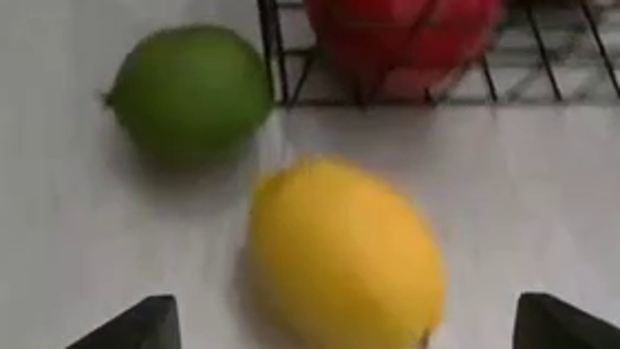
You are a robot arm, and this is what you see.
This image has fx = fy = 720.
Q1. Working rightmost-first in the camera view, which should be grasped before the other, the lime or the lemon?
A1. The lemon

Q2. Which should a helper touch first if told to work through the objects from left to right in this photo, the lemon or the lime?
A2. The lime

Q3. If the image is covered over from the bottom upward, is the lemon hidden before the lime?
A3. Yes

